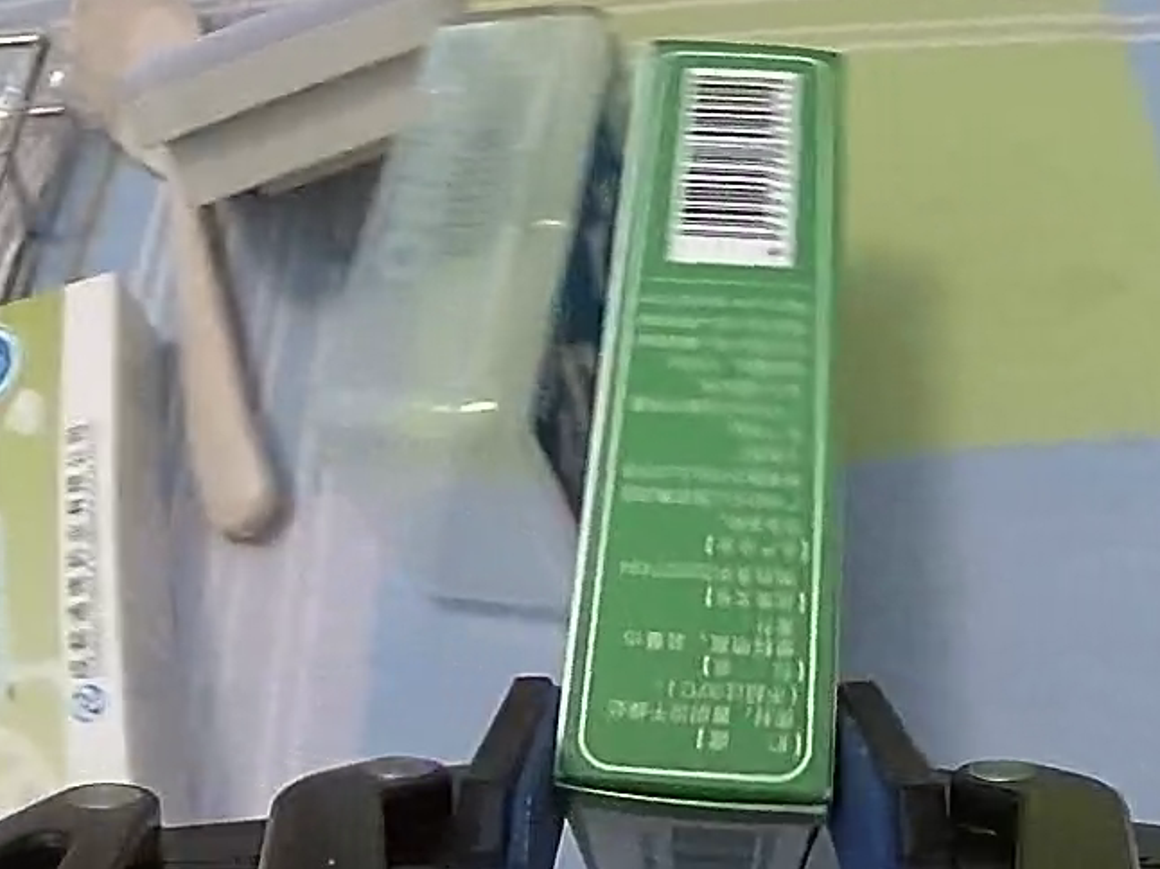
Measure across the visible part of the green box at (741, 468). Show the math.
Real span ≈ 2.5 cm
Edge pixels: (590, 462), (835, 473)
Span in pixels = sqrt((835 - 590)^2 + (473 - 462)^2) = 245 px
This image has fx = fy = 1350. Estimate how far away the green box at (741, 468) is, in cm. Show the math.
Depth = focal length * real span / span in pixels = 1350 * 2.5 / 245 = 13.8 cm
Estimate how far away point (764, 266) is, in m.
0.154
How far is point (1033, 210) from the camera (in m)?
0.251
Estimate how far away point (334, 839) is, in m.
0.085
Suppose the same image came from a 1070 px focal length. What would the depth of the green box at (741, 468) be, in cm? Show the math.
Depth = focal length * real span / span in pixels = 1070 * 2.5 / 245 = 10.9 cm
